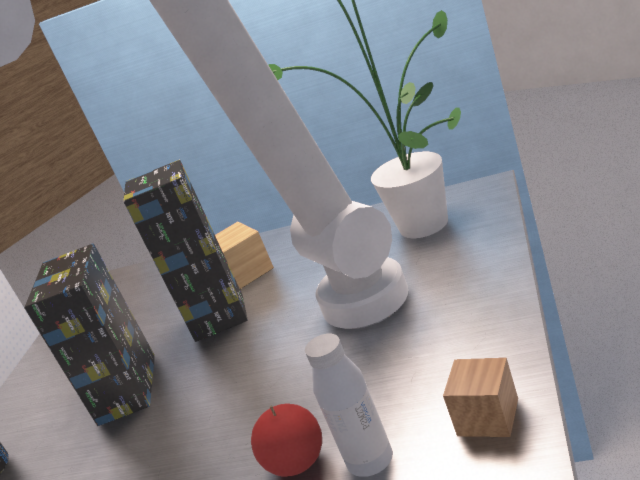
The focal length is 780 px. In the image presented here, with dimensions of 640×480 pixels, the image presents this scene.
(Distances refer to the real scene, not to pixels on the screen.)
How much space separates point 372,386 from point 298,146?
25.1cm

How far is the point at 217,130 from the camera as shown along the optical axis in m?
1.408

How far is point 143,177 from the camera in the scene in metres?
0.928

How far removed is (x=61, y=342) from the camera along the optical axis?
2.721 feet

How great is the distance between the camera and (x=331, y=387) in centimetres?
63.2

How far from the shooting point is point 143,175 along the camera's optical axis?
935mm

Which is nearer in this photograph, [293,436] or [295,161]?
[293,436]

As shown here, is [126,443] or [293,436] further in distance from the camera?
[126,443]

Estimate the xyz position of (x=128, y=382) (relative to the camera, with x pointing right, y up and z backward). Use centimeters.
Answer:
(-21.2, -15.8, -86.2)

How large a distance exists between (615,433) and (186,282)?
1195 mm

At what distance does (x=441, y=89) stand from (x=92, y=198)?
351.7 centimetres

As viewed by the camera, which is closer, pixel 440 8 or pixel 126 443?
pixel 126 443

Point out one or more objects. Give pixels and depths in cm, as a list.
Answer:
- box (92, 334): 83.1 cm

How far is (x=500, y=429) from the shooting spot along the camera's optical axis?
65.5 cm

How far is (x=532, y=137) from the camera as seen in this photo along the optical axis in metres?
3.189

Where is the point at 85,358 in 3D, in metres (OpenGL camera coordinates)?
(-0.254, -0.128, -0.841)

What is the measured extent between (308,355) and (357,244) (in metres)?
0.227

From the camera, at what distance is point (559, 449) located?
24.68 inches
